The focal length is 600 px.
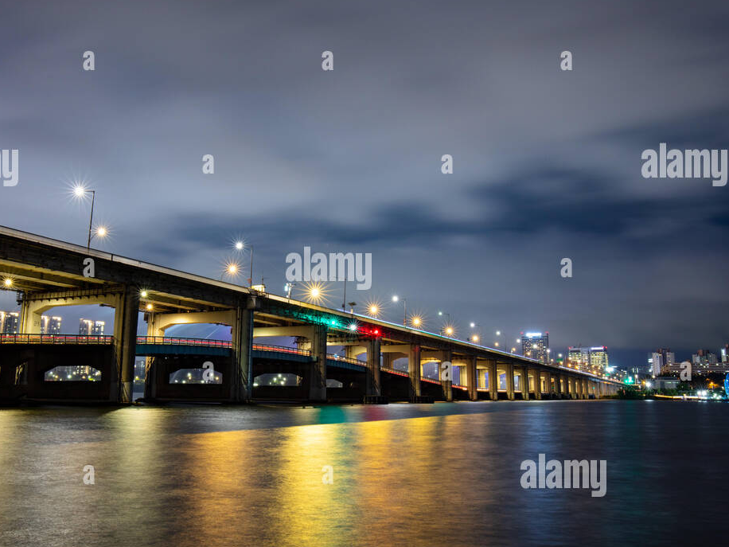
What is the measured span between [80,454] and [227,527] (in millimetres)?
11375

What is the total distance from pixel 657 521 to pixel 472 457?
32.4 feet

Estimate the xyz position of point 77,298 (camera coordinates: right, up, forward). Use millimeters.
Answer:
(-35257, -3141, 72185)

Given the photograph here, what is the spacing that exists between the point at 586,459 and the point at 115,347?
58.1 metres

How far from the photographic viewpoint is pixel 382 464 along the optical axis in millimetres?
16670

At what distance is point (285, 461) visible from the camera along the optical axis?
1686 centimetres

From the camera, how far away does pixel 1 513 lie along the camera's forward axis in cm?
890

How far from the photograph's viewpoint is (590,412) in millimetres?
66686

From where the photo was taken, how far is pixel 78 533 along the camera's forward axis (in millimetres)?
7773

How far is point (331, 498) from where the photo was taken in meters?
11.0

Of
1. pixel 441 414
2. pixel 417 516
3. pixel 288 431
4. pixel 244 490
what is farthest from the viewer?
pixel 441 414

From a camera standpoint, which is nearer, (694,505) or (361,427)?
(694,505)

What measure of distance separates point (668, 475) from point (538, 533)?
8.55 m

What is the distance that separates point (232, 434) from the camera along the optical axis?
27.3 meters

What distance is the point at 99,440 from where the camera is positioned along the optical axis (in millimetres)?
22193

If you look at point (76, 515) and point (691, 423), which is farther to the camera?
point (691, 423)

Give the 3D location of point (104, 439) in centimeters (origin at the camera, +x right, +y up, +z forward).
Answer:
(-1029, -655, 2304)

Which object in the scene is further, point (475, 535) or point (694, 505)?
point (694, 505)

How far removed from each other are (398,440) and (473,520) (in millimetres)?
16341

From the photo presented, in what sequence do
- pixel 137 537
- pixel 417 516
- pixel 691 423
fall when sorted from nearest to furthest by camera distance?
1. pixel 137 537
2. pixel 417 516
3. pixel 691 423

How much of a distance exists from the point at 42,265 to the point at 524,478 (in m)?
57.0

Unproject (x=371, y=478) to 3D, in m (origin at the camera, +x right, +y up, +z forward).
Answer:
(0.14, -4.74, 13.74)

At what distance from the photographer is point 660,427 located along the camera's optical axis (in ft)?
127
